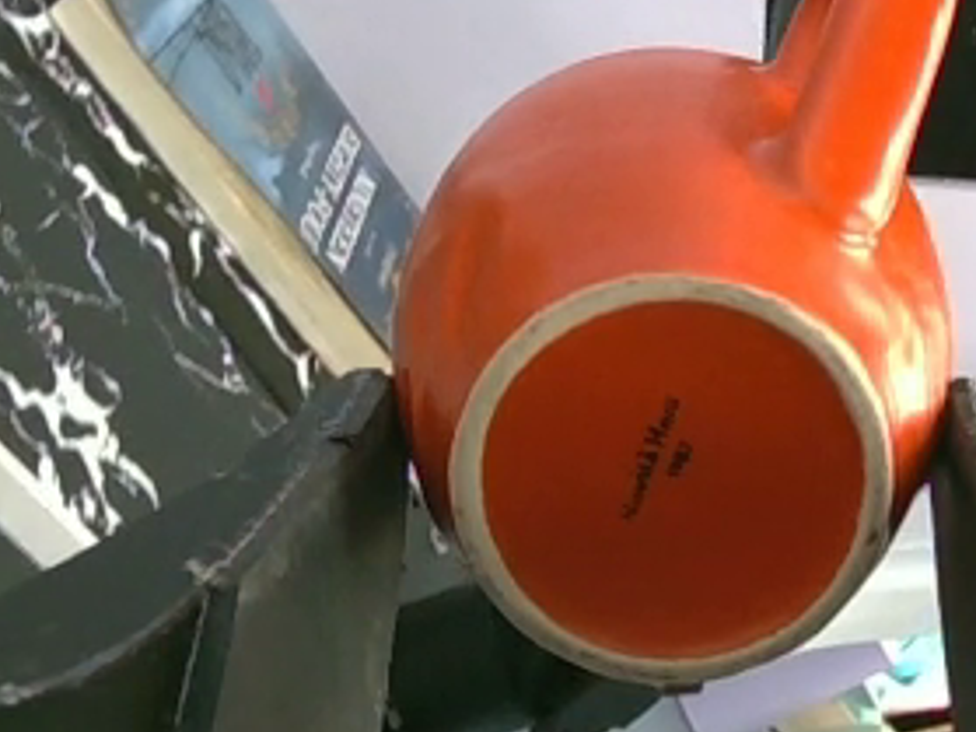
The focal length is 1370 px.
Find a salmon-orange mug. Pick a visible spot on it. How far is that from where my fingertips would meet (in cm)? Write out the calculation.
Where the fingertips would meet: pixel (680, 418), depth: about 14.9 cm
Salmon-orange mug: pixel (673, 306), depth: about 11.4 cm
Forward = object depth - fingertip depth = 11.4 - 14.9 = -3.5 cm
Right of the fingertips: about 0.0 cm
Down from the fingertips: about -1.4 cm
Straight-line distance = sqrt(forward^2 + right^2 + down^2) = sqrt((-3.5)^2 + 0.0^2 + (-1.4)^2) = 3.8 cm
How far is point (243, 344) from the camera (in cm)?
56.2
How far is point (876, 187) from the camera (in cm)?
12.8
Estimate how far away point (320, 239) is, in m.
0.61
